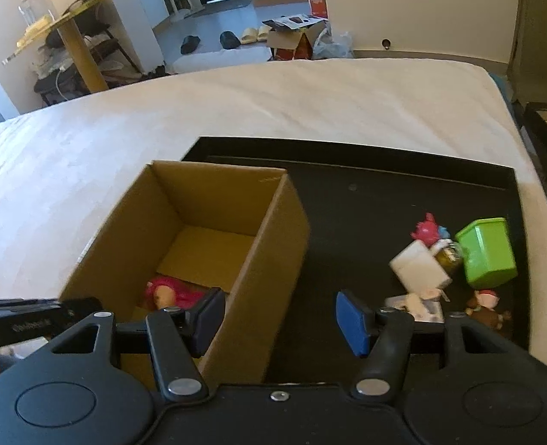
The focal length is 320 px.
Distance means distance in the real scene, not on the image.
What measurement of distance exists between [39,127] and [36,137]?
0.208 ft

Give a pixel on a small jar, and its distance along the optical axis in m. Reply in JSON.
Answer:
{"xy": [451, 254], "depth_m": 0.255}

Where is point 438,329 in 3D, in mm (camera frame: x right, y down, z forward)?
(48, 31, 81)

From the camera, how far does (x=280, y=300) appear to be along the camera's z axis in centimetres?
25.0

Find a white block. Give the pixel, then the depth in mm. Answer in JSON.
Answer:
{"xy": [419, 269], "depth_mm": 257}

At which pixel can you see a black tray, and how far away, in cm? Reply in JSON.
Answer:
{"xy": [357, 209], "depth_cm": 34.2}

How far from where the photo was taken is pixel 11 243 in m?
0.45

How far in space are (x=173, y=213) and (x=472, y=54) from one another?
1588 millimetres

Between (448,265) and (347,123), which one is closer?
(448,265)

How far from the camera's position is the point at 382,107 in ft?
1.44

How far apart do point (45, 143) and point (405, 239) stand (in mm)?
846

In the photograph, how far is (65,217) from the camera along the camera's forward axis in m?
0.45

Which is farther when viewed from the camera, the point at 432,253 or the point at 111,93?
the point at 111,93

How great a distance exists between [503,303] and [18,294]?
0.62 m

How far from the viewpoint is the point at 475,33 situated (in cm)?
109.0

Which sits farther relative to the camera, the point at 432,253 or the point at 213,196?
the point at 213,196

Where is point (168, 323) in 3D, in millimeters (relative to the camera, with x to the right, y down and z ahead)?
(-30, 29, 85)

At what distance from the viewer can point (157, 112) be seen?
580 mm

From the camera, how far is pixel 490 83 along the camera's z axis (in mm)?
414

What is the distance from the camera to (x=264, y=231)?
0.730ft

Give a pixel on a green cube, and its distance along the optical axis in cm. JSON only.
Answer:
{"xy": [488, 250], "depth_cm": 23.0}

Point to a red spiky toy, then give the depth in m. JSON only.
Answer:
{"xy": [425, 231], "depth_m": 0.281}
